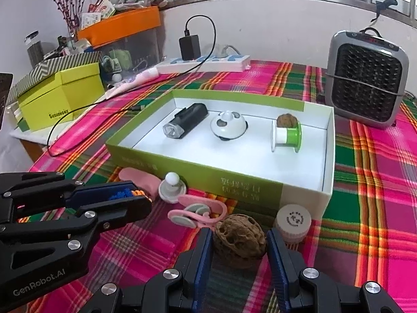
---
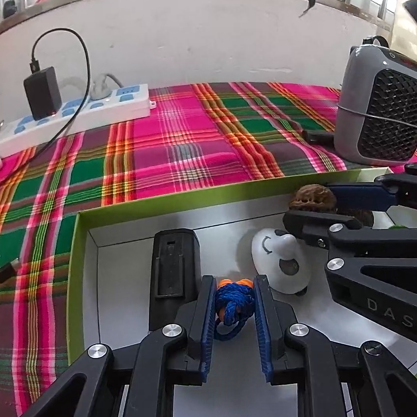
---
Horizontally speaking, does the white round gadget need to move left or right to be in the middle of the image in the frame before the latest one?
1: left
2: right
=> 1
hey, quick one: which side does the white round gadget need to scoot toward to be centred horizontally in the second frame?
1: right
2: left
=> 2
